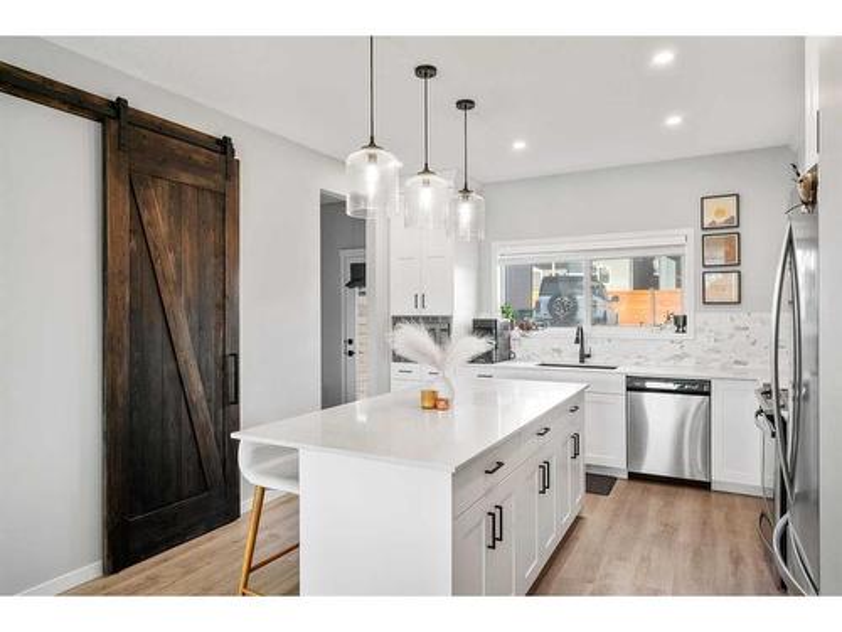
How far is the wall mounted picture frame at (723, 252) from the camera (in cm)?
439.8
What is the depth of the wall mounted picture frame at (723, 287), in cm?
439.8
